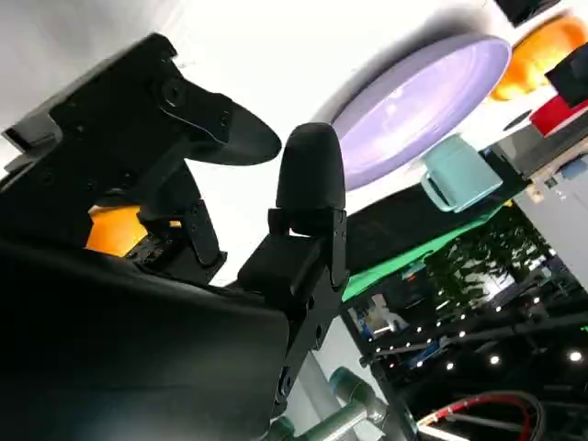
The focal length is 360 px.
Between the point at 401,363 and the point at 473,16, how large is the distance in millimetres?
5833

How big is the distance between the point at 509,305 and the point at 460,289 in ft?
3.409

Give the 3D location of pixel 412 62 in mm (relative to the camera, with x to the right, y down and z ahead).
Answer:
(79, -107, 238)

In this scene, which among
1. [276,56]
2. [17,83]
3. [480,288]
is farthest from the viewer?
[480,288]

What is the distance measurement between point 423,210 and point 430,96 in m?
0.714

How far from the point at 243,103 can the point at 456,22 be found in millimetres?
164

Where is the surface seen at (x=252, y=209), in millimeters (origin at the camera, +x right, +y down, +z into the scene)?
(-43, -14, 373)

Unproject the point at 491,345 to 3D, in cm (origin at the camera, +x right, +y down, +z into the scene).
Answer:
(263.7, 163.3, 476.2)

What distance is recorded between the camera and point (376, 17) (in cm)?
20.5

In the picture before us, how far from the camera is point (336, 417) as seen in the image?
1236 mm

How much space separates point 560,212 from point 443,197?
226.6cm

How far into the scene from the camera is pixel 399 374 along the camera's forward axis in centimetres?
540.5

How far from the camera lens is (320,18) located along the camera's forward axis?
0.605ft

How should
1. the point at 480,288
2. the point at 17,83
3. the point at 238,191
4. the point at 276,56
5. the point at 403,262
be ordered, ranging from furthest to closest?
the point at 480,288 → the point at 403,262 → the point at 238,191 → the point at 276,56 → the point at 17,83

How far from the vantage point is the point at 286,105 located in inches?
9.34

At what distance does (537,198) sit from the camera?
2.377m

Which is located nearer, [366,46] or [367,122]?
[366,46]

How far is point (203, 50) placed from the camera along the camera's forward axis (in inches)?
6.55

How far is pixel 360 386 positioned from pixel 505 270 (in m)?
3.705

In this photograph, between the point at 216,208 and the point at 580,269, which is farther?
the point at 580,269

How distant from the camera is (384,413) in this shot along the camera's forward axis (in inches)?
51.94

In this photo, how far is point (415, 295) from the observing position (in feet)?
11.187
